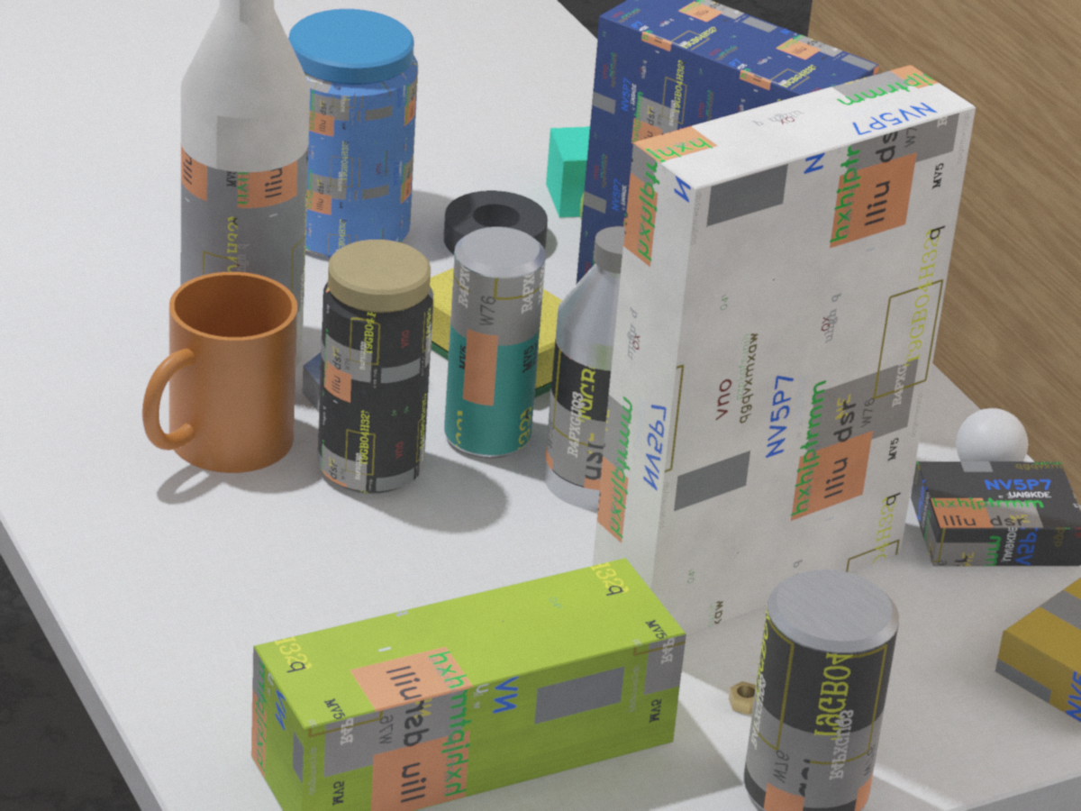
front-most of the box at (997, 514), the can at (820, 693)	the can
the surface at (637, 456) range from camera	1.60 m
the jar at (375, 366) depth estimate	1.70 m
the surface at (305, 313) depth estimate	1.91 m
